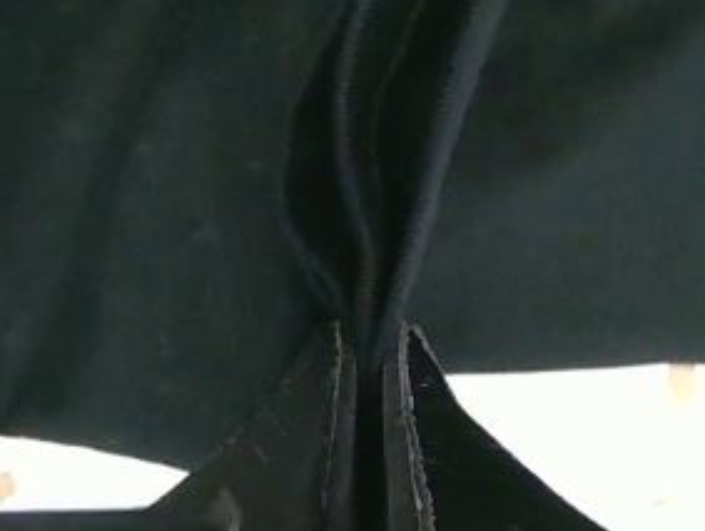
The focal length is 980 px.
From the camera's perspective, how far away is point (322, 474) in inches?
3.62

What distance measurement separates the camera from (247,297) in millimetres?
180

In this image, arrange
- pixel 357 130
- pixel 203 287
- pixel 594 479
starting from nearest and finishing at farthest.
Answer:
pixel 357 130 < pixel 203 287 < pixel 594 479

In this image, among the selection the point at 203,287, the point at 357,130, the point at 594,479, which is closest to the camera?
the point at 357,130

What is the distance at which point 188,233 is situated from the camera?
0.177 m

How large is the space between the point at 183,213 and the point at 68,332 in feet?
0.106

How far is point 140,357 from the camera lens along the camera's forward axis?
0.607ft

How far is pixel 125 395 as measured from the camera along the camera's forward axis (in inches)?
7.38

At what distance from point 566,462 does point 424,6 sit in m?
0.124

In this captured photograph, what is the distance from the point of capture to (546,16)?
17.3 centimetres

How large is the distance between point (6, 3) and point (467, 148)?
0.273ft

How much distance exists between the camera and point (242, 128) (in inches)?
6.70

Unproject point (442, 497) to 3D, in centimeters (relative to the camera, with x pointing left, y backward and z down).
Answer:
(-0.8, -8.5, 2.0)

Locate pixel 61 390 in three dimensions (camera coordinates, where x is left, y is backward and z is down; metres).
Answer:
(0.055, -0.188, 0.023)

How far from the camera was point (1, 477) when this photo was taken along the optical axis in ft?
0.677

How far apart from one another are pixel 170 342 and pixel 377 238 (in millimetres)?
55

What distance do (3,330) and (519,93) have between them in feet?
0.342

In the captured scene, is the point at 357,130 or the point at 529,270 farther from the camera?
the point at 529,270

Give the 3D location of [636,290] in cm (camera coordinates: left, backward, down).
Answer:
(-5.8, -19.8, 0.5)

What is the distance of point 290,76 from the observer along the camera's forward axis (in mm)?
166

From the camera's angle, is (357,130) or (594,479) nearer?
(357,130)
